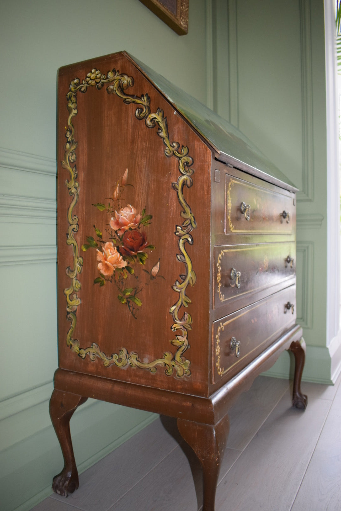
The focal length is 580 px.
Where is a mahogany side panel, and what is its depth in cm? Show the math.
Pixel: (167, 232)
Edge pixels: (111, 56), (147, 383)
Size in the image = √((147 − 111)² + (383 − 56)²) = 329 px
Actual size ≈ 70.0 cm
Depth = focal length × actual size ÷ size in the image = 580 × 70.0 ÷ 329 = 123.4 cm
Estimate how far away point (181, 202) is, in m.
1.186
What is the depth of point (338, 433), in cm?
165.9
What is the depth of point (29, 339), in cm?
134.5
